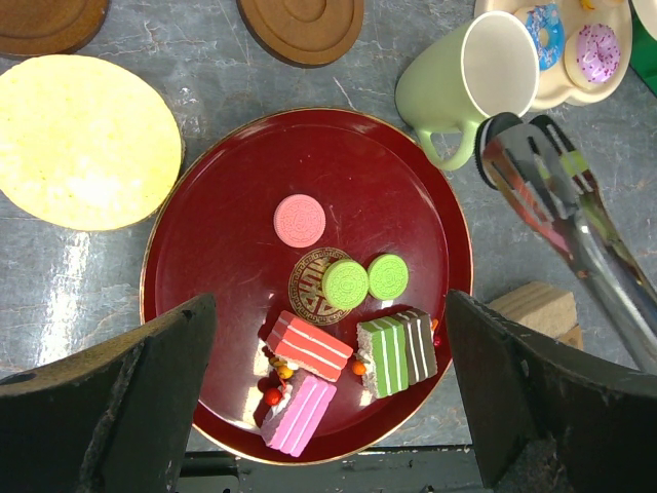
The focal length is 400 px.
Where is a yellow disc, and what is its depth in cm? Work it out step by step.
Position in the image: (92, 144)
Opposite edges: (91, 58), (91, 229)
Span in the image = 229 − 58 = 171 px
Real span ≈ 10.3 cm
Depth = focal length × real span / span in the image = 400 × 10.3 / 171 = 24.1 cm
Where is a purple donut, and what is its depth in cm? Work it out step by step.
Position in the image: (598, 50)
Opposite edges: (597, 24), (597, 83)
Span in the image = 83 − 24 = 59 px
Real span ≈ 6.4 cm
Depth = focal length × real span / span in the image = 400 × 6.4 / 59 = 43.4 cm
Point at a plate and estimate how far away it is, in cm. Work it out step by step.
Position in the image: (386, 200)
Opposite edges: (237, 131), (385, 435)
Span in the image = √((385 − 237)² + (435 − 131)²) = 338 px
Real span ≈ 29.8 cm
Depth = focal length × real span / span in the image = 400 × 29.8 / 338 = 35.3 cm
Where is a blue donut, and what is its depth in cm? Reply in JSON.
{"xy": [544, 15], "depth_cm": 40.4}
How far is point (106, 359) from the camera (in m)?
0.085
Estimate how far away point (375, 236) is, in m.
0.378
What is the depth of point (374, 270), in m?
0.371
